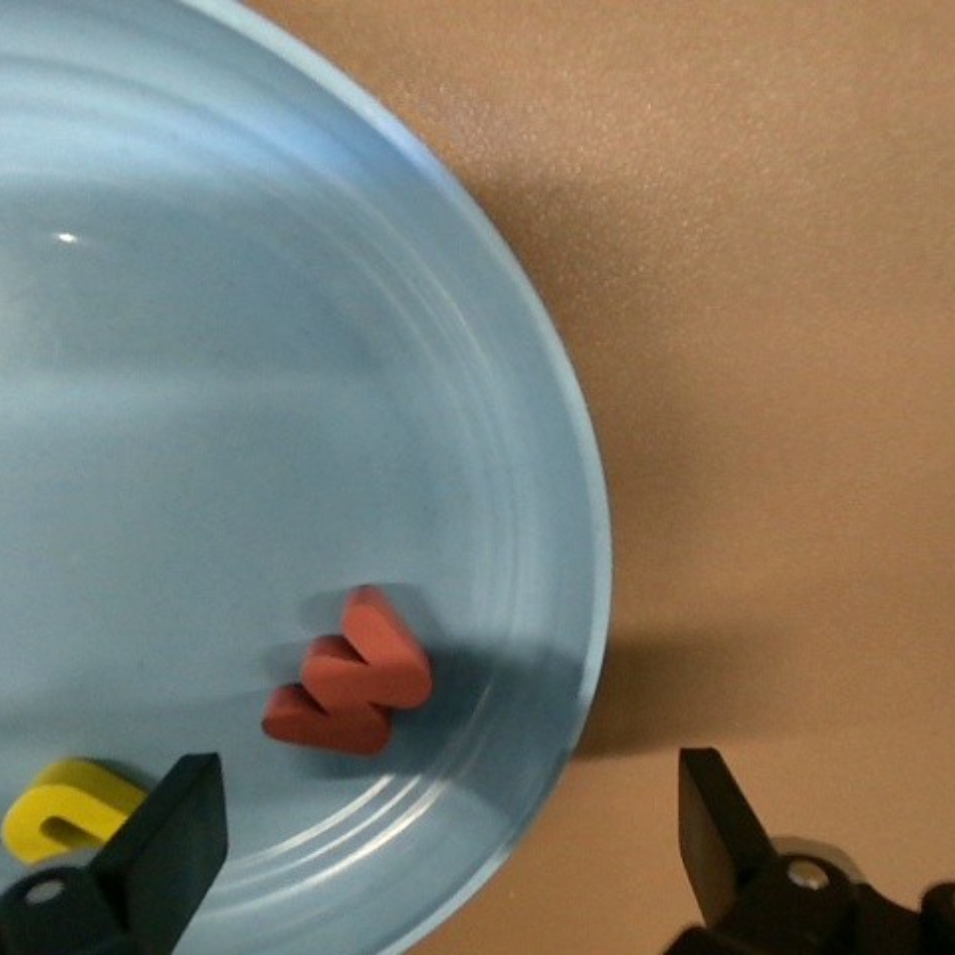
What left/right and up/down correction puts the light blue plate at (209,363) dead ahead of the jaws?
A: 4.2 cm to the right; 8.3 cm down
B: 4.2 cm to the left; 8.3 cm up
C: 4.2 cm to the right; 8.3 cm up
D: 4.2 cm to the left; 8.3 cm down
B
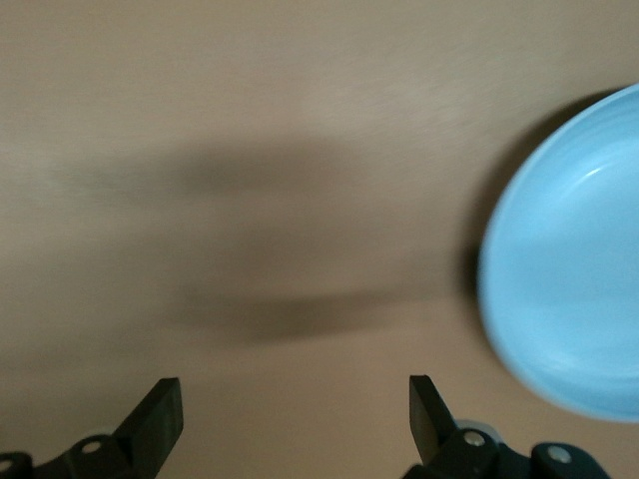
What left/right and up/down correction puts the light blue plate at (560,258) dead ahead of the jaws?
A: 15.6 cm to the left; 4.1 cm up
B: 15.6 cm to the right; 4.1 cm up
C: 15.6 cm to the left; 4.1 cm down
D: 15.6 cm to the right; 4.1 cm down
B
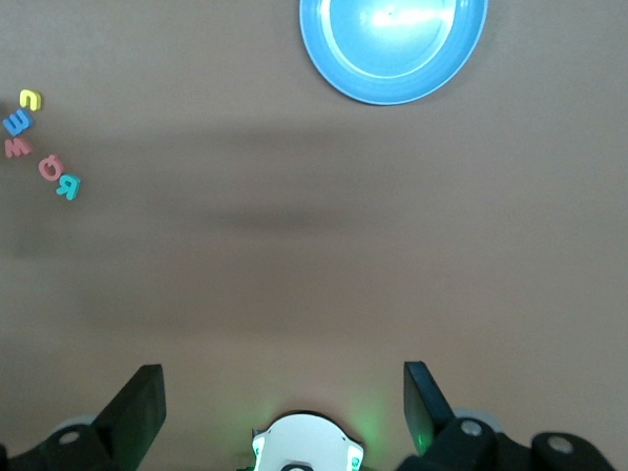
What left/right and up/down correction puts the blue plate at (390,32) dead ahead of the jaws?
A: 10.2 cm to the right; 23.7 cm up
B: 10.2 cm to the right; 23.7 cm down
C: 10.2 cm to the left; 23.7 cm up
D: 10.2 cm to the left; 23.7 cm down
A
